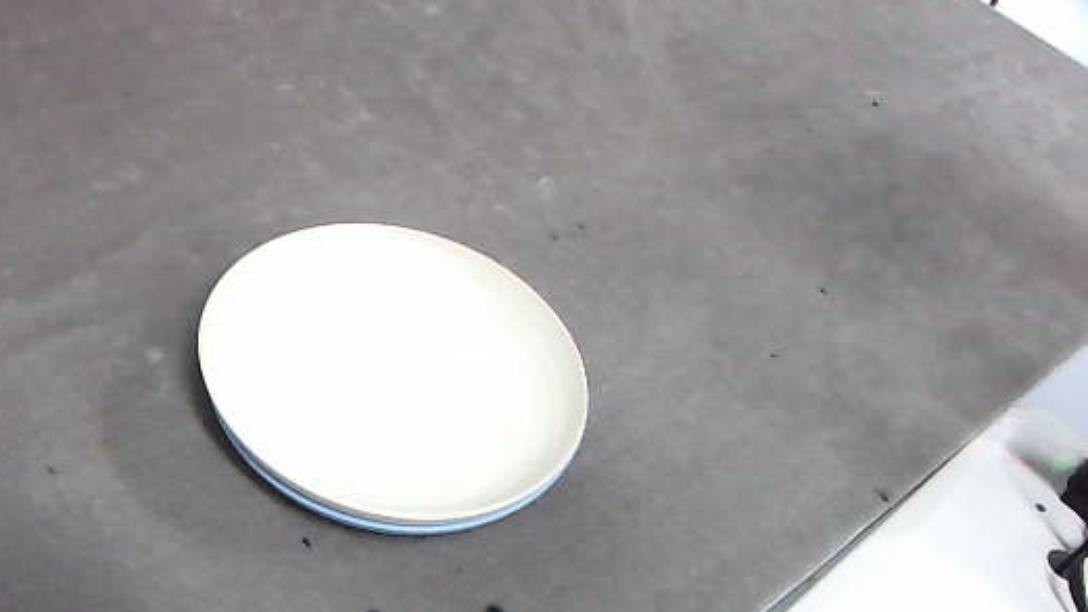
**Is the white plate near (389, 372) more than 0.1m wide from edge to edge?
A) No
B) Yes**
B

**In the wrist camera image, which vertical direction is the white plate near (389, 372) from the thin blue crescent near (301, 500)? Choose down or up.
A) up
B) down**
A

**Right or left? Which way must the thin blue crescent near (301, 500) be moved for it to appear horizontally centred in the photo?
A) right
B) left**
A

